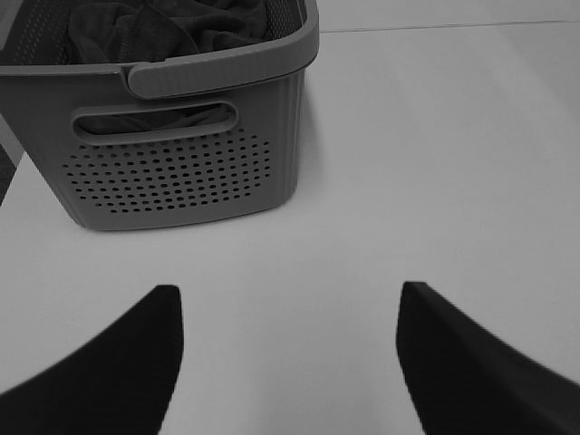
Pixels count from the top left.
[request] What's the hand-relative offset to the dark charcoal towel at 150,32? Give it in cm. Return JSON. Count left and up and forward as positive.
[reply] {"left_cm": 13.3, "up_cm": 6.7, "forward_cm": 38.0}
